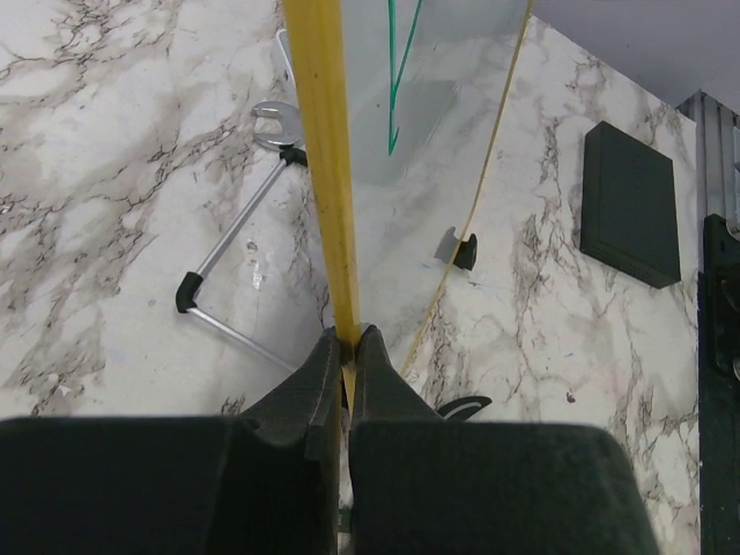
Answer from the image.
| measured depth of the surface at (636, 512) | 3.1 cm. |
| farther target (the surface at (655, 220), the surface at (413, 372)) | The surface at (655, 220). |
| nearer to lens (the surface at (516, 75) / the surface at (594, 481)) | The surface at (594, 481). |
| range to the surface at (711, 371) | 43.6 cm. |
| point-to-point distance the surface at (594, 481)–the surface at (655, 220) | 50.2 cm. |
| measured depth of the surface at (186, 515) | 3.1 cm. |
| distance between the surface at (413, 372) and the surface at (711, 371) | 32.1 cm. |
